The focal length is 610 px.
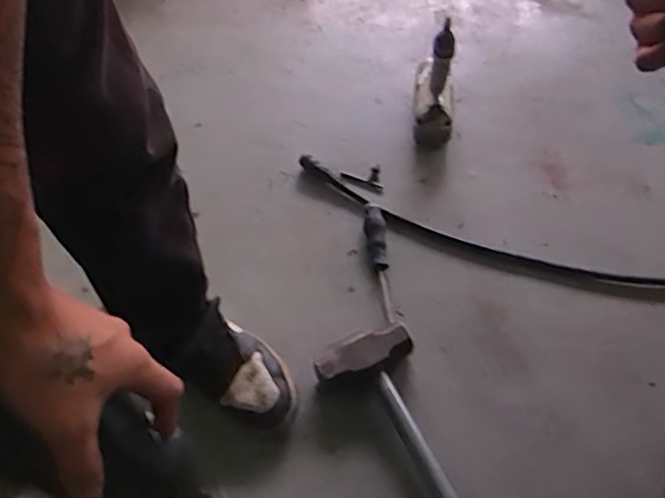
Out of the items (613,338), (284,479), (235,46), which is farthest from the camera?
(235,46)

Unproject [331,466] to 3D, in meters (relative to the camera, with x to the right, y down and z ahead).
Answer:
(-0.001, 0.274, 0.774)

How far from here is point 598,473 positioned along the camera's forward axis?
0.738 meters

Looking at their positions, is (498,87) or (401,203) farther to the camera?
(498,87)

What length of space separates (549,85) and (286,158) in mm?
521

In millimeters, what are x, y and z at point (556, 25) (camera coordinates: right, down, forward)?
(447, -446, 1224)

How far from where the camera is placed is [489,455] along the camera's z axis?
2.559ft

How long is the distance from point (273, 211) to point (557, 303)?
460 mm

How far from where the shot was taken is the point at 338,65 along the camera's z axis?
1.196m

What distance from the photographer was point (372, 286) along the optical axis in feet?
2.980

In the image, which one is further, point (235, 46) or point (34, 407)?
point (235, 46)

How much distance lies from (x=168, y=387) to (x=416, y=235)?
2.001 ft

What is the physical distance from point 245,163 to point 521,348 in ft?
1.789

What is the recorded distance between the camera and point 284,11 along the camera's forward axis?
4.186 feet

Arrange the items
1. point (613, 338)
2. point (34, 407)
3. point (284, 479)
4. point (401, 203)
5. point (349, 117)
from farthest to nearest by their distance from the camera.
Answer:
point (349, 117)
point (401, 203)
point (613, 338)
point (284, 479)
point (34, 407)

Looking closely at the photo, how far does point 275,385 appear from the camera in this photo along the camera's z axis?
785 mm

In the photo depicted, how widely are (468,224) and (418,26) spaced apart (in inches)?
19.06

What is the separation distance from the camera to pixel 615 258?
3.066 ft

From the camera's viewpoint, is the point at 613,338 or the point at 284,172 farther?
the point at 284,172

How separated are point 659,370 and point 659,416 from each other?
6.6cm

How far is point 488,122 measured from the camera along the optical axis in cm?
111.1

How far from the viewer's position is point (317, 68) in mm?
1199

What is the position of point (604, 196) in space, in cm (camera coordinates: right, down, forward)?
(45.0, -8.7, 101.3)
